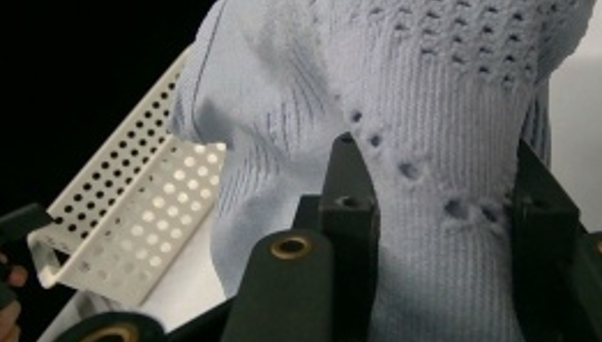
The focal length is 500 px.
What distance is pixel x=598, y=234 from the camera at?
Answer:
7.0cm from the camera.
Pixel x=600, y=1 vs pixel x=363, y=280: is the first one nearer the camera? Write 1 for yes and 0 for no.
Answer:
0
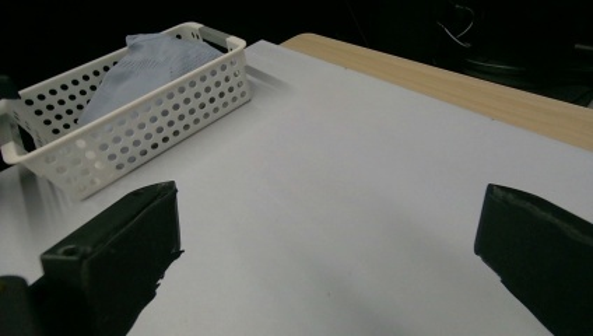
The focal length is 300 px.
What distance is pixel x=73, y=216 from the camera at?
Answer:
31.3cm from the camera.
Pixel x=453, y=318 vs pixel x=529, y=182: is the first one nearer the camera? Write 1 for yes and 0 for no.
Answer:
1
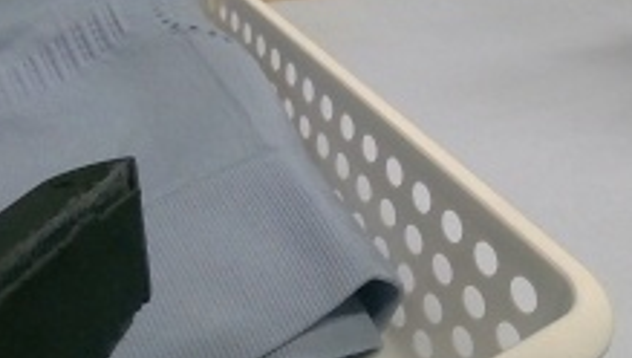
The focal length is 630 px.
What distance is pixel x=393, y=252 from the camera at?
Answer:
20.2cm from the camera.
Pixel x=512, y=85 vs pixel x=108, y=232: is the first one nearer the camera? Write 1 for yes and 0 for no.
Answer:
0
